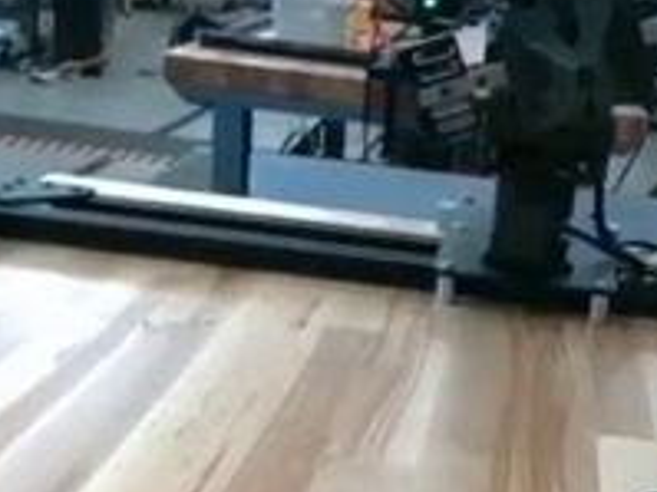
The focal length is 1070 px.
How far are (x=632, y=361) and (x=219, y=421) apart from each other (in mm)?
259

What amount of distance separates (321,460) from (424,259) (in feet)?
0.946

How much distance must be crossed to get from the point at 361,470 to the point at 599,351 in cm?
22.6

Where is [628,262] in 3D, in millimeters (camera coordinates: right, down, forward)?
(216, 10, 759)

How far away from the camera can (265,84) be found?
179.4 cm

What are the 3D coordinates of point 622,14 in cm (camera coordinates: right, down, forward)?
(15.0, -12.0, 54.6)

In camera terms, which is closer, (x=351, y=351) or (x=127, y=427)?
(x=127, y=427)

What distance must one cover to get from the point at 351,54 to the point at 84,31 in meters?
4.012

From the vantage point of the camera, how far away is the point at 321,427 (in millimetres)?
544

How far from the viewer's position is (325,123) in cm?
179.8

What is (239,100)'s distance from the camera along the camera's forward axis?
181.3cm

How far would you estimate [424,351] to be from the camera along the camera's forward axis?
0.649m

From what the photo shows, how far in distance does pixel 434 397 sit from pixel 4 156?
3.975 meters

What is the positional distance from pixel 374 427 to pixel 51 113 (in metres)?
4.773

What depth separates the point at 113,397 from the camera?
22.41 inches

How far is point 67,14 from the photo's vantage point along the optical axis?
18.802 feet

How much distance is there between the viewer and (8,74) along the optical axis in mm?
5885

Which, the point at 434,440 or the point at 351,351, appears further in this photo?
the point at 351,351

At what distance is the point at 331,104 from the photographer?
1.780 m

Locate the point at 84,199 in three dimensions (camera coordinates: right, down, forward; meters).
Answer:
(-0.168, -0.030, 0.849)
